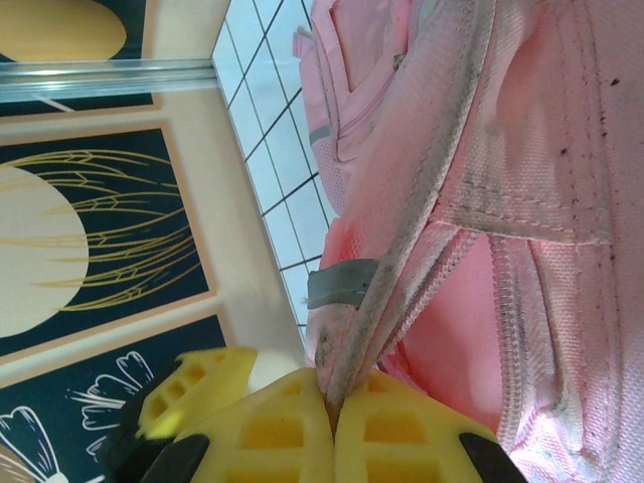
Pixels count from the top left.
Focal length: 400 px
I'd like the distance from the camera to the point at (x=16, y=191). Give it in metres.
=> 0.599 meters
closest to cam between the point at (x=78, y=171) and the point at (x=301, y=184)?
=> The point at (x=301, y=184)
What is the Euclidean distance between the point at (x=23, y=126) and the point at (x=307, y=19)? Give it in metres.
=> 0.488 meters
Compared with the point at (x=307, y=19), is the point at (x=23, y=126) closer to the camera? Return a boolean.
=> False
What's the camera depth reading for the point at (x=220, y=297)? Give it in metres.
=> 0.709 meters
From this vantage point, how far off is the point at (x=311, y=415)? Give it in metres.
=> 0.069 meters
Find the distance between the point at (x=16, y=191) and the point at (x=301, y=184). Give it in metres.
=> 0.440 meters
